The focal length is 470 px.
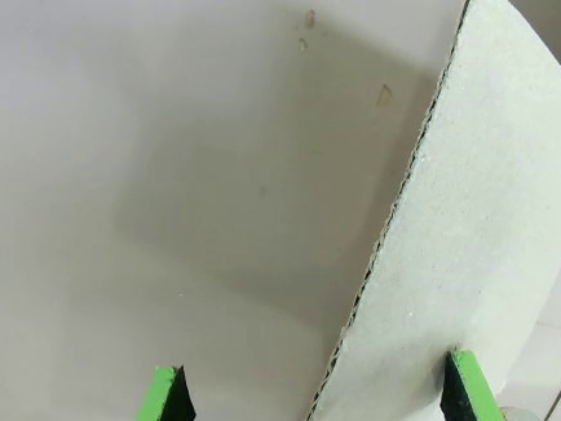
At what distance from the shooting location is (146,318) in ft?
0.803

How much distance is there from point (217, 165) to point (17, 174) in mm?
103

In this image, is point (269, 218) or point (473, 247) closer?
point (473, 247)

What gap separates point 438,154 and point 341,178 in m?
0.144

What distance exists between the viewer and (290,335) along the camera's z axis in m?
0.269

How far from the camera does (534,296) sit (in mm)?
155

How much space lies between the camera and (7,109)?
201mm

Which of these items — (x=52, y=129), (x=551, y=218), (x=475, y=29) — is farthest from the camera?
(x=52, y=129)

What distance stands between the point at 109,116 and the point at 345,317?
0.175 metres

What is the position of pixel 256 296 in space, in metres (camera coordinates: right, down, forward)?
(-0.013, 0.048, 0.258)

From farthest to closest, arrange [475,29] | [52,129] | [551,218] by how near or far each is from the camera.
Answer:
[52,129] → [551,218] → [475,29]

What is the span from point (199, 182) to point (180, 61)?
0.062 metres

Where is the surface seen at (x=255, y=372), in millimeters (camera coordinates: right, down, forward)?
(-15, 97, 270)

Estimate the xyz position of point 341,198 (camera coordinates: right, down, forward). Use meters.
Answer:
(0.034, -0.007, 0.256)

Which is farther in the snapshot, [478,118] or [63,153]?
[63,153]

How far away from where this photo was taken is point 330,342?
277mm

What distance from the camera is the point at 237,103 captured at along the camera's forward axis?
0.752ft

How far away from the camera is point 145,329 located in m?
0.247

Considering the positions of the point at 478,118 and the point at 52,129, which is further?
the point at 52,129

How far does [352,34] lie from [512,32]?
13.1 centimetres

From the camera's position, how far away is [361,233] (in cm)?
26.4

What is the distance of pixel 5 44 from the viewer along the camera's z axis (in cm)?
19.3

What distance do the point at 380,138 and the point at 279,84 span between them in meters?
0.064
